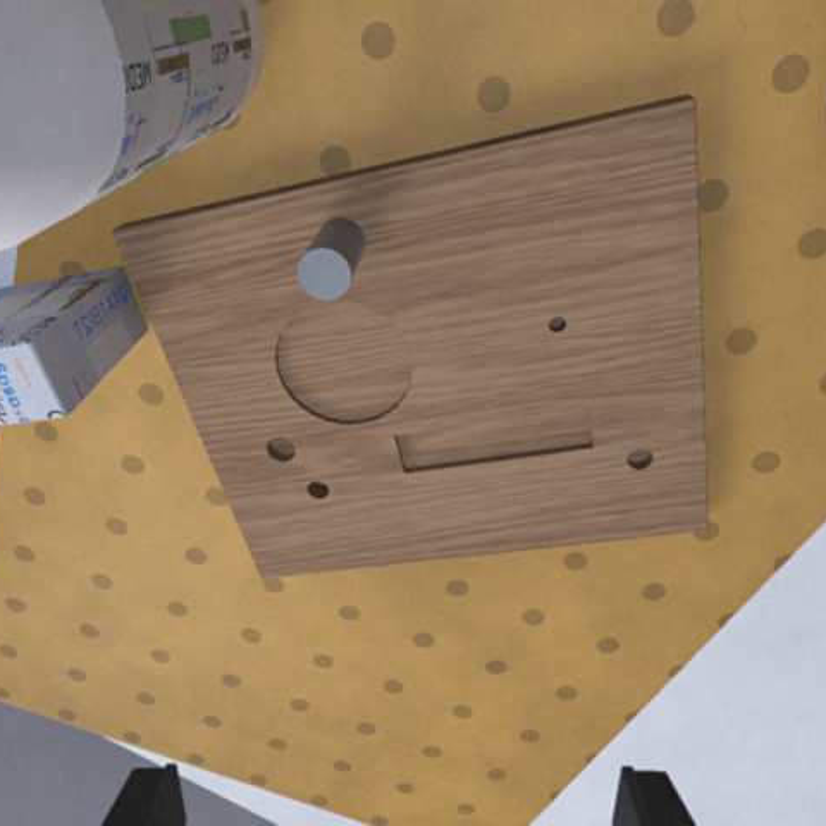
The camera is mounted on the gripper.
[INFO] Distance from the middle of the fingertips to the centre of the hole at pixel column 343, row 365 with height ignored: 1.4 in
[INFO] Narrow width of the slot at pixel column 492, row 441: 0.7 in
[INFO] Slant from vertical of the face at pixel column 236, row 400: 90°
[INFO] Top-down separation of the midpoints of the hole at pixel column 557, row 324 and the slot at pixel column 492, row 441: 2.1 in
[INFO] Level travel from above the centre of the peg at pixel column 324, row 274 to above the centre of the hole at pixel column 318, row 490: 4.2 in
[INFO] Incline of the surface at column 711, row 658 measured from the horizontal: 1°
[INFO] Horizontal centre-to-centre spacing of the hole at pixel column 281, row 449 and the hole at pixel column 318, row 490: 0.9 in
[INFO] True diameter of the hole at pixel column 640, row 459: 0.4 in
